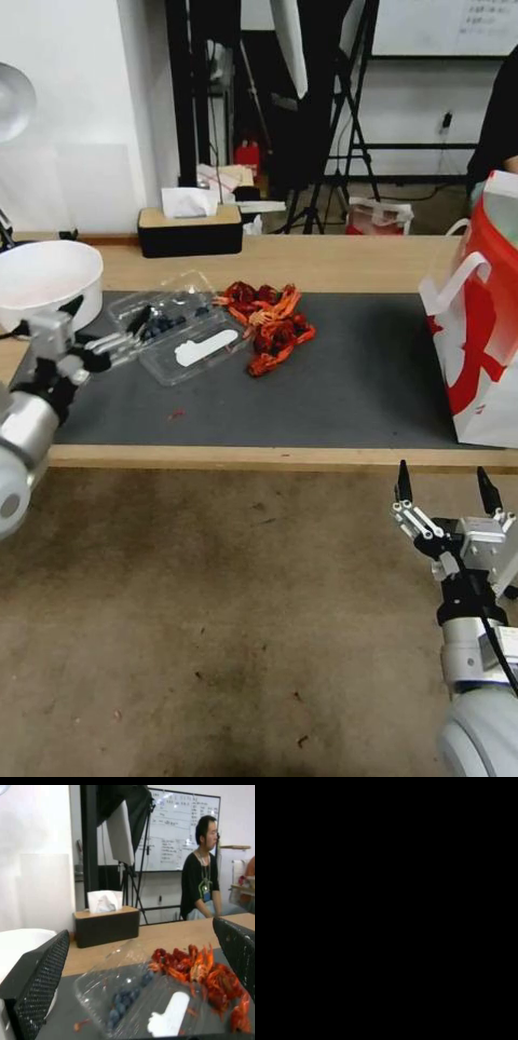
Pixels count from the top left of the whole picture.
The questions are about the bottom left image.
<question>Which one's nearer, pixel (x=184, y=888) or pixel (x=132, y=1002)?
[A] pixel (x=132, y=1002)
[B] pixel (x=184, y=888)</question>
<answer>[A]</answer>
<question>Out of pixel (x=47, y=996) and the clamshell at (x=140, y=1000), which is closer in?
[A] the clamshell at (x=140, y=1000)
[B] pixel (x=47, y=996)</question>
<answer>[B]</answer>
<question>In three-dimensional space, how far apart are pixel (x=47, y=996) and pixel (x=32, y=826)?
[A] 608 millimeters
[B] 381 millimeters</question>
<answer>[A]</answer>
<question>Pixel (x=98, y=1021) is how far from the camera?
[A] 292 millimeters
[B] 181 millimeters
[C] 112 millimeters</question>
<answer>[A]</answer>
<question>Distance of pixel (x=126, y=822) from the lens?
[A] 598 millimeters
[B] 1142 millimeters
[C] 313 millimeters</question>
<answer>[B]</answer>
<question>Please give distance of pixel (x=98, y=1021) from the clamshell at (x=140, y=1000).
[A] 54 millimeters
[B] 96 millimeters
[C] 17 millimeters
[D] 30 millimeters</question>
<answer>[B]</answer>
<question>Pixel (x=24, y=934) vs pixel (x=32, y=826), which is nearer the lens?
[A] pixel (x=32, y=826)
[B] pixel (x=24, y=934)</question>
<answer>[B]</answer>
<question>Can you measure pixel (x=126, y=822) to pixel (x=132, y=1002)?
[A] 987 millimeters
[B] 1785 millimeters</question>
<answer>[A]</answer>
